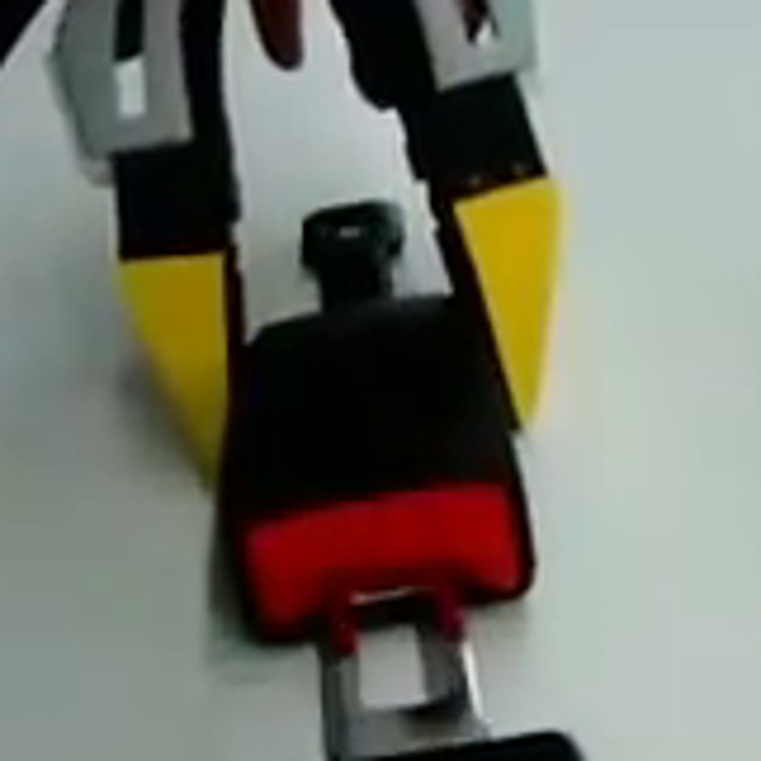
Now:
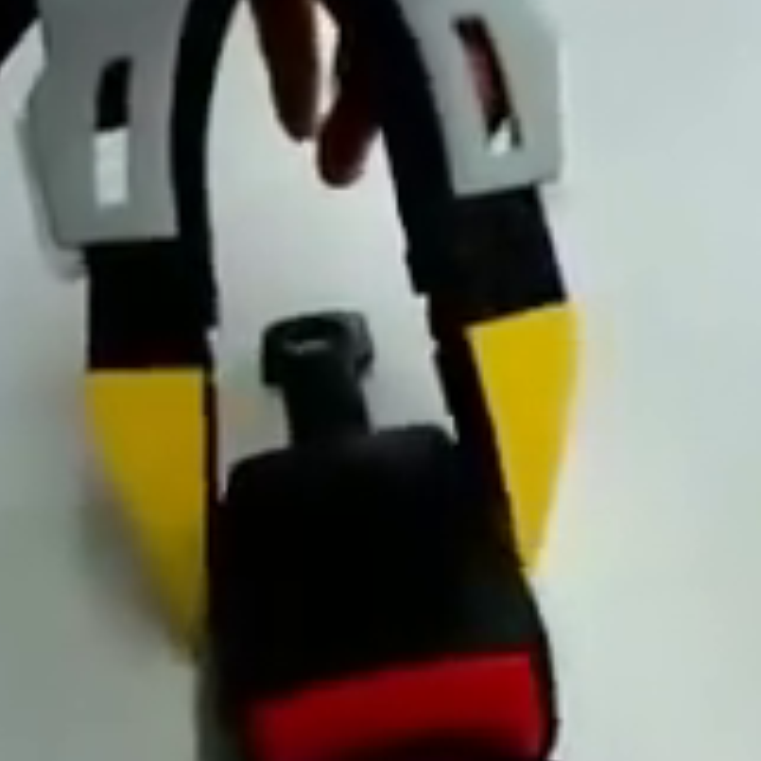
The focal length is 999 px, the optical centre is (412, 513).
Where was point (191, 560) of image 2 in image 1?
[214, 415]
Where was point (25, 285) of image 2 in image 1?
[63, 191]
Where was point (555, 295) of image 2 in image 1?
[537, 171]
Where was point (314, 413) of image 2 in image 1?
[342, 288]
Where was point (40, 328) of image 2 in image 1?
[77, 226]
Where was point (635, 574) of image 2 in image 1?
[626, 435]
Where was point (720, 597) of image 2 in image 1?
[706, 457]
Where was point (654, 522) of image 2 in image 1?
[647, 389]
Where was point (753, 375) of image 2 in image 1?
out of view
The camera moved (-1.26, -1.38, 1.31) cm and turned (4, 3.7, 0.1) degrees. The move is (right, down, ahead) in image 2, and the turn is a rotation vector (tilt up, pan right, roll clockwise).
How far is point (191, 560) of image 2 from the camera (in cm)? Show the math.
Match in image 1: (214, 415)
Lens distortion: small
With the camera's turn undone = (214, 415) rotated by (-4, -3.7, -0.1) degrees = (147, 485)
Shift in y = 485 - 560 = -75 px
Pixels from centre = 485 - 513 = -28 px
Depth = (focal length × move down - pixels from centre × move ahead) / shift = (999 × (-1.38) - (-28) × 1.31) / (-75) = (-1378.62 - (-36.68)) / (-75) = -1341.94 / (-75) = 17.9 cm
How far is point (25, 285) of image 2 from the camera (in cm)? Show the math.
Match in image 1: (63, 191)
Lens distortion: too large to triangulate
Depth by eye ≈ 30.7 cm
